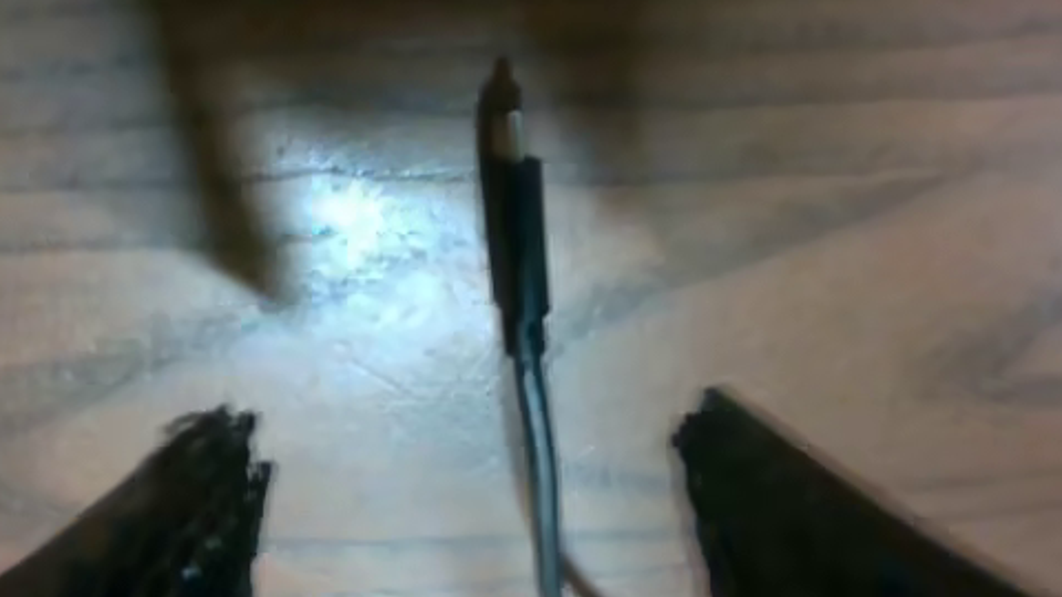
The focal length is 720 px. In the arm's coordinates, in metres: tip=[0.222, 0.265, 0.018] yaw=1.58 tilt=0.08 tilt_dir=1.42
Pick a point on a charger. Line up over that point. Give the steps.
Charger: pixel (516, 231)
Spot straight below the gripper: (433, 331)
Error right in the image: about 0.013 m
Error up in the image: about 0.019 m
Image right, in the arm's axes = (cos(yaw), sin(yaw)) = (cos(1.58), sin(1.58)) = (-0.009, 1.000)
Image up, in the arm's axes = (-sin(yaw), cos(yaw)) = (-1.000, -0.009)
Move = error right * image right + error up * image up = 0.013 * (-0.009, 1.000) + 0.019 * (-1.000, -0.009) = (-0.019, 0.013) m
Target = tip + move = (0.222, 0.265) + (-0.019, 0.013) = (0.203, 0.278) m
Length of the move = sqrt((-0.019)^2 + 0.013^2) = 0.023 m
Lined up before moving (within 0.02 m)? 0.023 >= 0.02, so no
